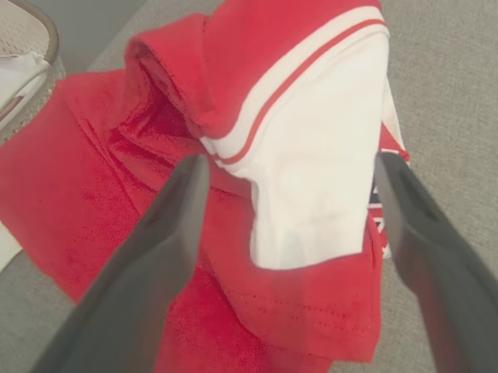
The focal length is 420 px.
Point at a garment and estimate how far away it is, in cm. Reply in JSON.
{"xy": [274, 311], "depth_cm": 16.9}
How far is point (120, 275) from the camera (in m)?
0.070
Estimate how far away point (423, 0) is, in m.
0.306
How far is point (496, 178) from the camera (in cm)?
23.5
